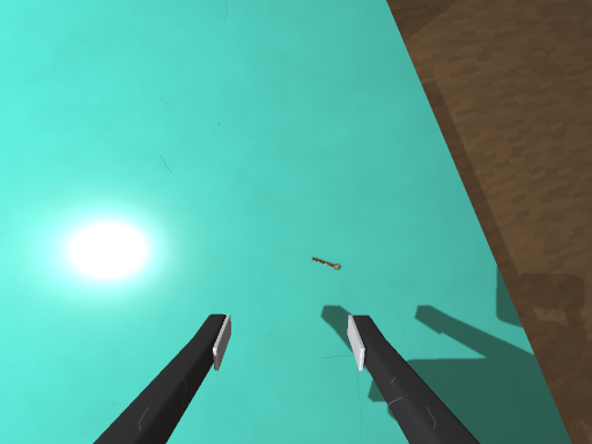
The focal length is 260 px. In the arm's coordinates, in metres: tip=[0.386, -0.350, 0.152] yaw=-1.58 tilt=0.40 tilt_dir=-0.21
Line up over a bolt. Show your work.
Bolt: pixel (325, 263)
Where the gripper would land: (280, 298)
Gap right in the picture ≈ 0.039 m
Gap up in the picture ≈ 0.030 m
Picture right, in the arm's axes = (cos(yaw), sin(yaw)) = (cos(-1.58), sin(-1.58)) = (-0.009, -1.000)
Picture up, in the arm's axes = (-sin(yaw), cos(yaw)) = (1.000, -0.009)
Move = gap right × picture right + gap up × picture up = 0.039 × (-0.009, -1.000) + 0.030 × (1.000, -0.009) = (0.030, -0.039) m
Target = tip + move = (0.386, -0.350) + (0.030, -0.039) = (0.416, -0.389) m
Length of the move = √(0.030² + (-0.039)²) = 0.049 m
Already lined up (within 0.02 m)? 0.049 ≥ 0.02, so no
